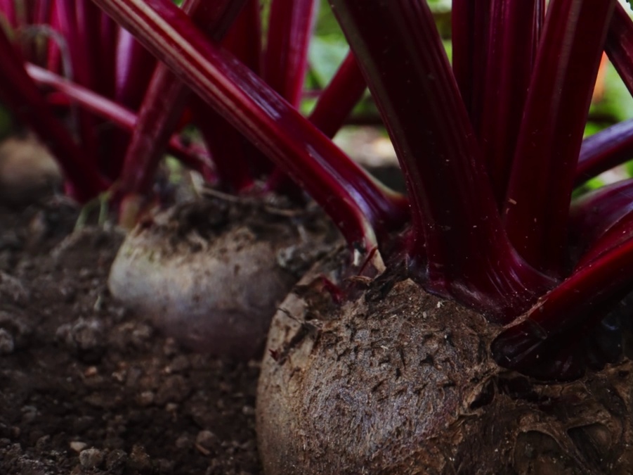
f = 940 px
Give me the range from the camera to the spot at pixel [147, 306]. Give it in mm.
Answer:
316 mm or so.
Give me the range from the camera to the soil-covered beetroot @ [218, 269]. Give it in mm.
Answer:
302 mm or so.
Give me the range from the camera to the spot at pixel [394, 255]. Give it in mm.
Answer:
241 mm or so.
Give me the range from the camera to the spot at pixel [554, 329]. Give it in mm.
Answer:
215 mm or so.
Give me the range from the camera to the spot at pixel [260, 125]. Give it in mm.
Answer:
243 mm or so.
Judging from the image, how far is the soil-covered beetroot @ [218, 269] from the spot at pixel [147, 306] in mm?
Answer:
Around 32 mm, point to point.
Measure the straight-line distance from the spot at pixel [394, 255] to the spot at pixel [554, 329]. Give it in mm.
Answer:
Roughly 47 mm.
